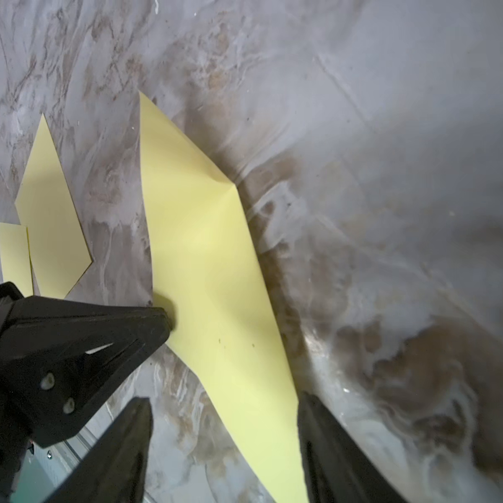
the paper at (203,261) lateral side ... left
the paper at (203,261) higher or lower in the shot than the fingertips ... higher
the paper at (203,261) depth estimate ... 14.3 centimeters
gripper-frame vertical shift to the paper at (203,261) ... 1.9 centimeters up
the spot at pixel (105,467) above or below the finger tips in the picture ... below
